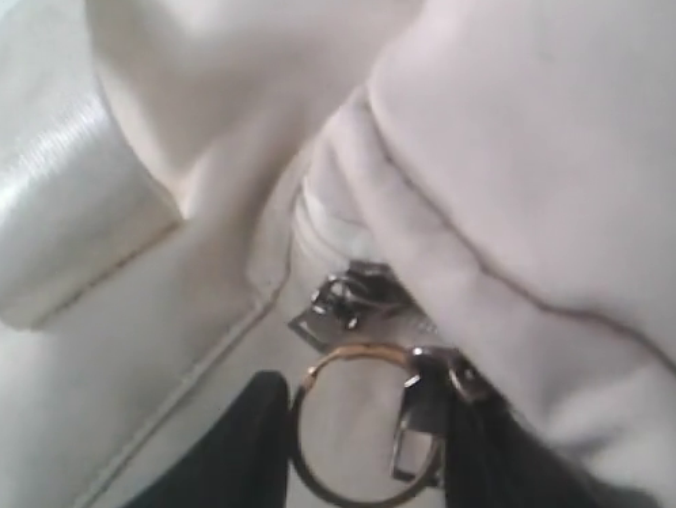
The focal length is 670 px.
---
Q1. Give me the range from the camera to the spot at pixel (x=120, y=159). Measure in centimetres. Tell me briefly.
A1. Estimated at 12.0 centimeters.

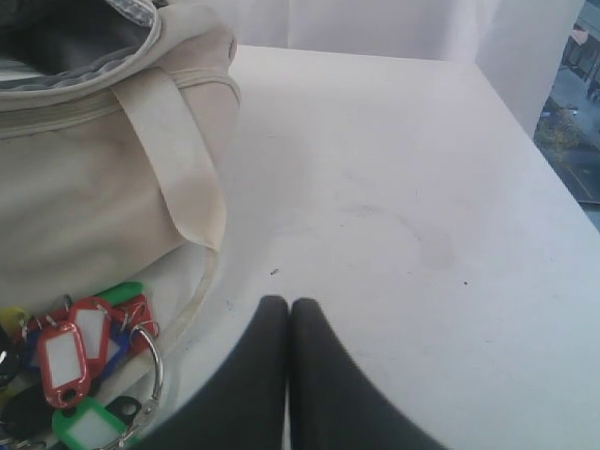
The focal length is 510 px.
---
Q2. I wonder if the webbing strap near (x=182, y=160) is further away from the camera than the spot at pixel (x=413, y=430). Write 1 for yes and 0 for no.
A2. 1

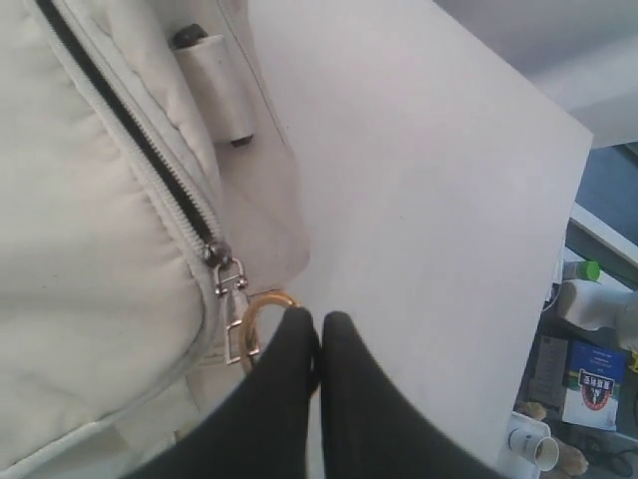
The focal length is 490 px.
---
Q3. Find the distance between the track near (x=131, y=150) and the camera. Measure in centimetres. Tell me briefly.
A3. Somewhere near 19.5 centimeters.

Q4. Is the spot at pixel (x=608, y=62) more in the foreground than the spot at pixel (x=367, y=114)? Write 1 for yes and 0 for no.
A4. 0

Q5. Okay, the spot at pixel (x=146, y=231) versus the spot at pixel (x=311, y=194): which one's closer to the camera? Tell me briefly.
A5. The spot at pixel (x=146, y=231) is closer.

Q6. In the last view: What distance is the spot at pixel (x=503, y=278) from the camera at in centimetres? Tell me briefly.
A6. About 46.8 centimeters.

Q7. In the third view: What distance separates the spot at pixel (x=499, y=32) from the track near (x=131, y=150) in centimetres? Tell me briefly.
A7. Close to 46.6 centimeters.

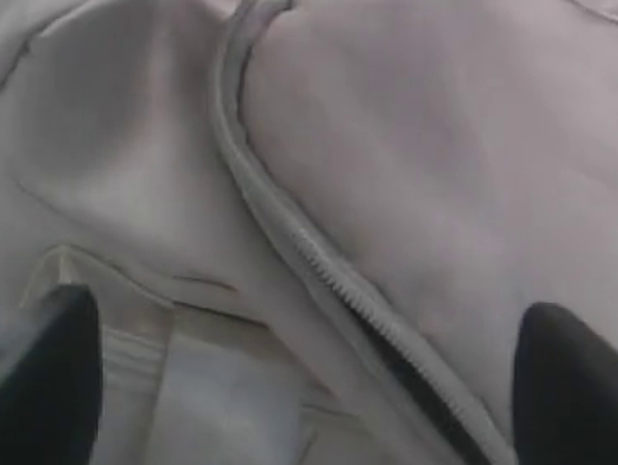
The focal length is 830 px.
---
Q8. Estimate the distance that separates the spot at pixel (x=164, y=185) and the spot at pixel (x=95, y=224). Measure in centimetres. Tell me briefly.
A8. Roughly 1.9 centimeters in a straight line.

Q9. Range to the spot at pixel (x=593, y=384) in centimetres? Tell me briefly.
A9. Estimated at 9.7 centimeters.

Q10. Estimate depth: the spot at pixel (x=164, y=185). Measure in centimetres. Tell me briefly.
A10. The camera is 20.7 centimeters from the spot at pixel (x=164, y=185).

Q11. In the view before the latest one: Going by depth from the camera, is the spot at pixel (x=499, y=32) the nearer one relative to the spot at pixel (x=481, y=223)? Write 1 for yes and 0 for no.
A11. 0

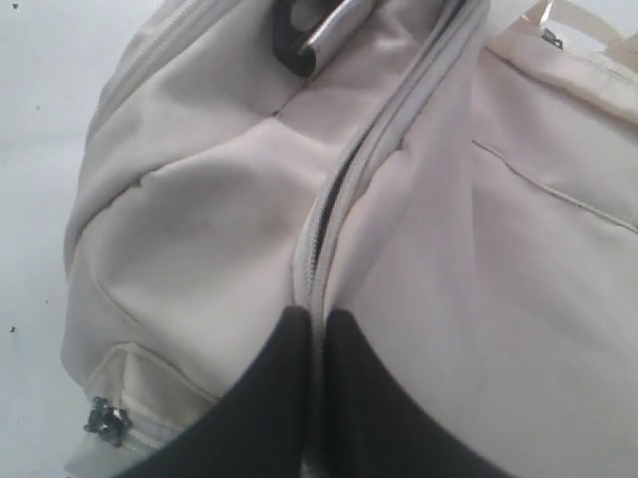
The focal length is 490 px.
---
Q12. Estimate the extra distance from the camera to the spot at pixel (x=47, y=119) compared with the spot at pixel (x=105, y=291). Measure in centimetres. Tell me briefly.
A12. Around 20.8 centimeters, I think.

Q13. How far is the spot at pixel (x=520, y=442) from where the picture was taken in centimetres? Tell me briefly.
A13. Close to 22.5 centimeters.

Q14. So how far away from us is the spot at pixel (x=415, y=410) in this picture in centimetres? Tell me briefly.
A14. It's 7.8 centimeters away.

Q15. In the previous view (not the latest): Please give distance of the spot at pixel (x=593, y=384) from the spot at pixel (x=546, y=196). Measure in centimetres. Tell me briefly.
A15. Somewhere around 22.3 centimeters.

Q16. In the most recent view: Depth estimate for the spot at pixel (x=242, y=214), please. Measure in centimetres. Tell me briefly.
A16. Roughly 15.5 centimeters from the viewpoint.

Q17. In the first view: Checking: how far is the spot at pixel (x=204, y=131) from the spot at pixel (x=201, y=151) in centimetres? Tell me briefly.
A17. Straight line: 0.5 centimeters.

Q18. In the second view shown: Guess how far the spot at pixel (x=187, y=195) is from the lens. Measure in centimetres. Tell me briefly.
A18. The depth is 31.2 centimeters.

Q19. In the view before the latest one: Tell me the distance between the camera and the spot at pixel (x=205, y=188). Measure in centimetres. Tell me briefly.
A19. It's 20.6 centimeters away.

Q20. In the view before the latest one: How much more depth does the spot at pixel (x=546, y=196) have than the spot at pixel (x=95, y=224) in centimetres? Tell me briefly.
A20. Around 10.3 centimeters deeper.

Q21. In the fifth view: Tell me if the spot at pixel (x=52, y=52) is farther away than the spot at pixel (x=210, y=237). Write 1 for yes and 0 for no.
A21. 1

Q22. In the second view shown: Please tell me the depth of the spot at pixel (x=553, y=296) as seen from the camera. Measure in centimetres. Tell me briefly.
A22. The depth is 35.3 centimeters.

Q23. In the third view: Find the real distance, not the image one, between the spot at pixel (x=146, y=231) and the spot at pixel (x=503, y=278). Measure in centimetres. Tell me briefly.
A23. ~36.9 centimeters

